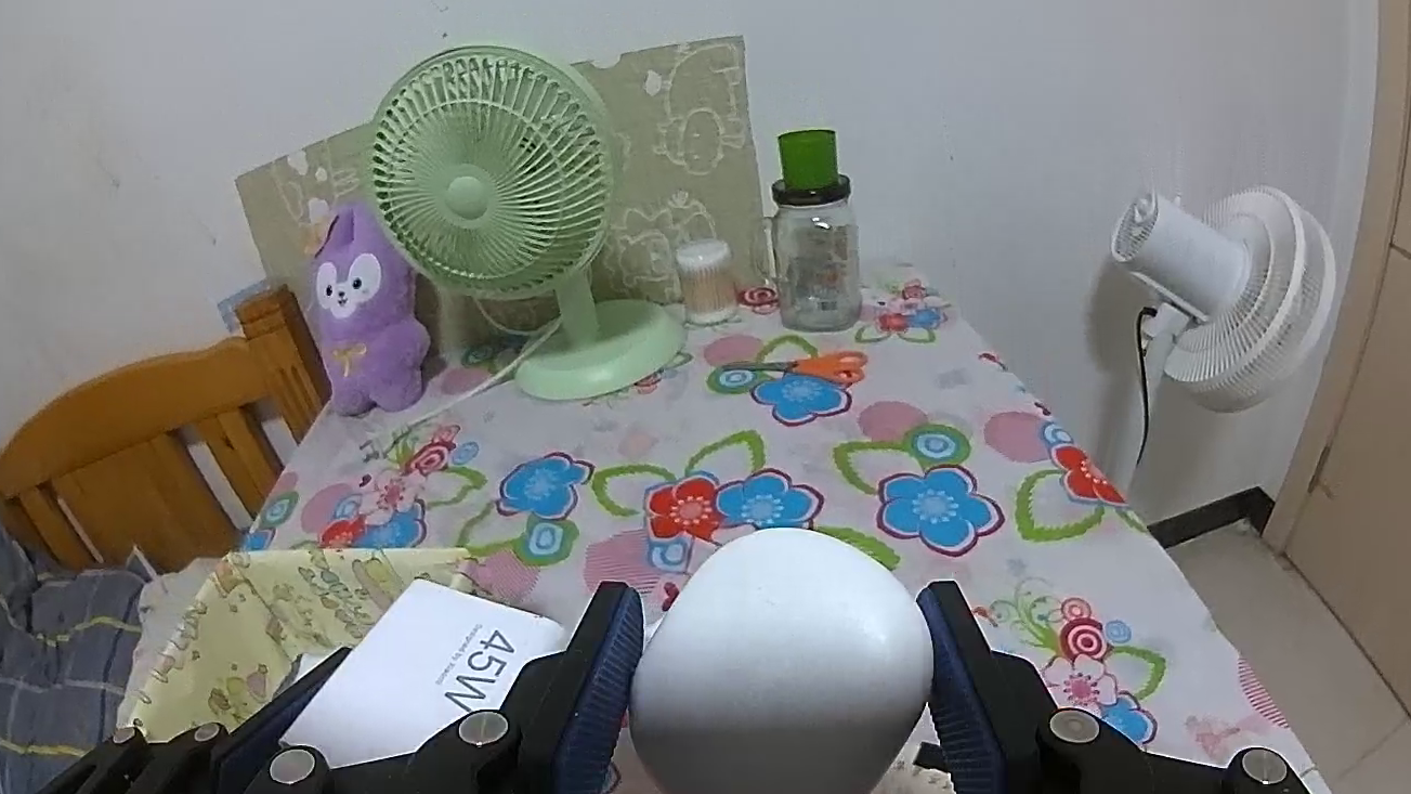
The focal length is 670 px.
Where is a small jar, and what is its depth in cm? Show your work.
Pixel: (815, 252)
Edge pixels: (771, 234), (856, 228)
Size in the image = sqrt((856 - 771)^2 + (234 - 228)^2) = 85 px
Physical size ≈ 7.7 cm
Depth = focal length * physical size / size in the image = 670 * 7.7 / 85 = 60.7 cm
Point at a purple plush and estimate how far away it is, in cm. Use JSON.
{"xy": [364, 286], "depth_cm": 56.7}
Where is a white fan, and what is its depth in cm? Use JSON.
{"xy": [1243, 276], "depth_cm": 61.5}
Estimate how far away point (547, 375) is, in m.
0.60
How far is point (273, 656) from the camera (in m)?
0.31
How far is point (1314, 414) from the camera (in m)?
1.00
